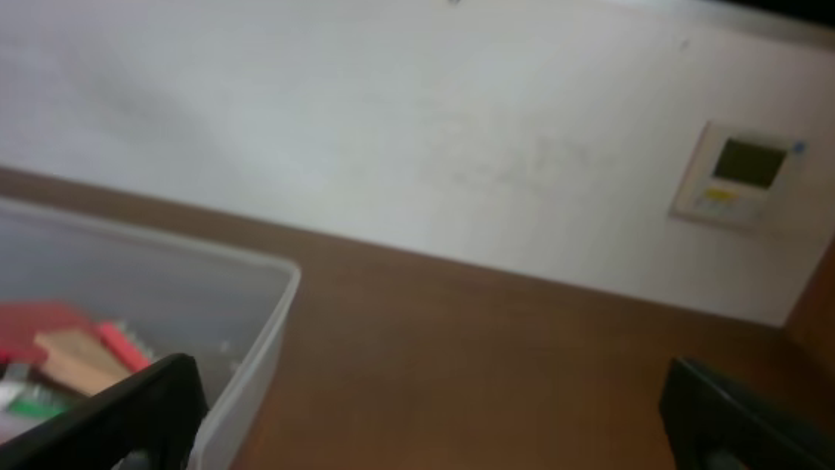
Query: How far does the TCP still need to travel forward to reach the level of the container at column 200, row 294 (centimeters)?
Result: 25.2 cm
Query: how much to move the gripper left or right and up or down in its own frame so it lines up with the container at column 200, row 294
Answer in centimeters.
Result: left 18.8 cm; down 16.1 cm
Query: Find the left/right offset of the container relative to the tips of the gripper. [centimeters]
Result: left 18.8 cm
